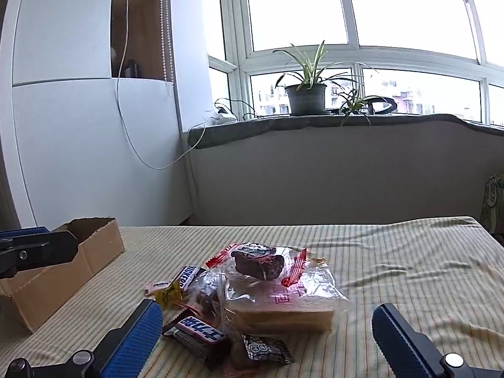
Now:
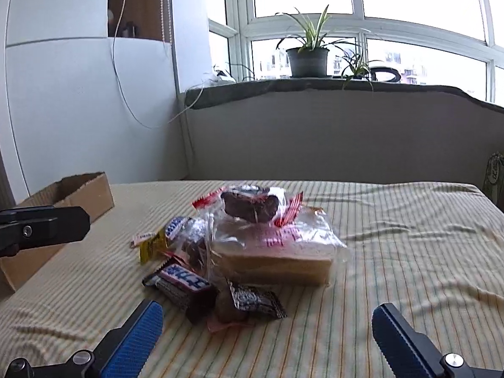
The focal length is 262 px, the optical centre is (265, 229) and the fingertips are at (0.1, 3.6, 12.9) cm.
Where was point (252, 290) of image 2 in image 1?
[263, 341]
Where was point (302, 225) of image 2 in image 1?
[306, 278]
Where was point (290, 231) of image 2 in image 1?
[295, 288]
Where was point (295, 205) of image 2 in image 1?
[299, 262]
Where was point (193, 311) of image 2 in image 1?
[211, 360]
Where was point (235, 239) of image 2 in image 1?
[247, 297]
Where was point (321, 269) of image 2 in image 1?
[324, 319]
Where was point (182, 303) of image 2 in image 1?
[200, 353]
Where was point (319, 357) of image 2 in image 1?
out of view
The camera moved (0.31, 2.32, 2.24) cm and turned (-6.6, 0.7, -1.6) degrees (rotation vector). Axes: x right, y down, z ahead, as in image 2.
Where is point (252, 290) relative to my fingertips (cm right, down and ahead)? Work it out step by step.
Match in image 1: (263, 341)
Lens distortion: too large to triangulate
Depth by eye ≈ 18.7 cm
Right of the camera = (x - centre x) · depth / focal length = (252 - 265) · 18.7 / 262 = -0.9 cm
Down from the camera = (y - centre y) · depth / focal length = (290 - 229) · 18.7 / 262 = 4.4 cm
From the fingertips = (right, down, depth) - fingertips = (-0.9, 4.4, 18.7) - (0.1, 3.6, 12.9) = (-1.0, 0.8, 5.8) cm
Would the fingertips close on that exact spot? no
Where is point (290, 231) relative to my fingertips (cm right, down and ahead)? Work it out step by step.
Match in image 1: (295, 288)
Lens distortion: small
Corrected for the turn = (295, 288) rotated by (6.6, -0.7, 1.6) degrees = (290, 258)
Shift in y = 258 - 231 = 27 px
Pixels from centre = 258 - 229 = 29 px
Depth = (focal length · move down - pixels from centre · move ahead) / shift = (262 · 2.32 - 29 · 2.24) / 27 = (607.84 - 64.96) / 27 = 542.88 / 27 = 20.1 cm
Right of the camera = (x - centre x) · depth / focal length = (290 - 265) · 20.1 / 262 = 1.9 cm
Down from the camera = (y - centre y) · depth / focal length = (231 - 229) · 20.1 / 262 = 0.2 cm
From the fingertips = (right, down, depth) - fingertips = (1.9, 0.2, 20.1) - (0.1, 3.6, 12.9) = (1.8, -3.4, 7.2) cm
Would the fingertips close on that exact spot? no
